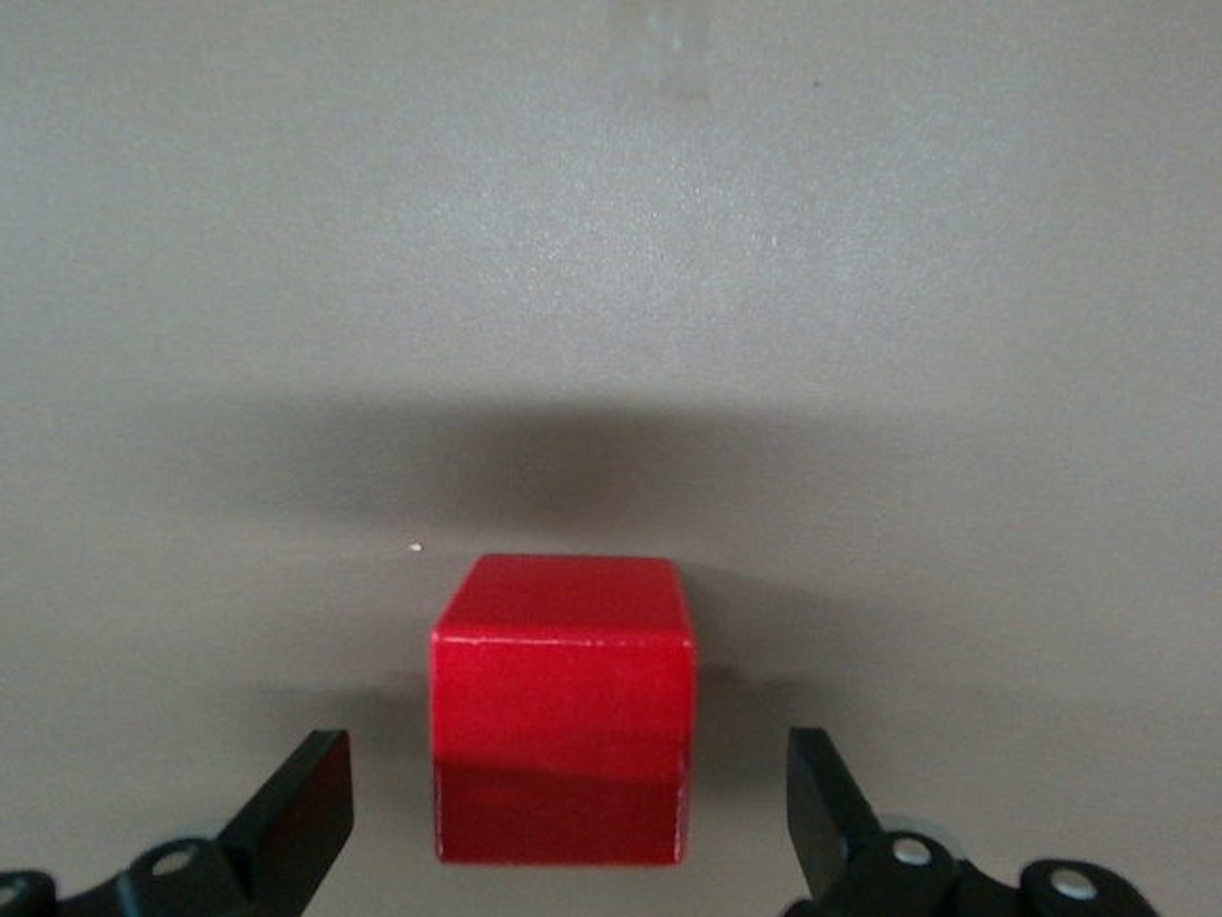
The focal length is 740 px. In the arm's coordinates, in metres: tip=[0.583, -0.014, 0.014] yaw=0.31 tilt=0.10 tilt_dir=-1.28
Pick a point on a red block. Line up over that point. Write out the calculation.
Red block: pixel (560, 707)
Spot straight below the gripper: (570, 746)
Gap right in the image ≈ 0.001 m
Gap up in the image ≈ 0.022 m
Image right, in the arm's axes = (cos(yaw), sin(yaw)) = (cos(0.31), sin(0.31)) = (0.952, 0.305)
Image up, in the arm's axes = (-sin(yaw), cos(yaw)) = (-0.305, 0.952)
Move = gap right · image right + gap up · image up = 0.001 · (0.952, 0.305) + 0.022 · (-0.305, 0.952) = (-0.006, 0.021) m
New position = tip + move = (0.583, -0.014) + (-0.006, 0.021) = (0.577, 0.007) m
Distance to move = √((-0.006)² + 0.021²) = 0.022 m
Already lined up (within 0.02 m)? 0.022 ≥ 0.02, so no
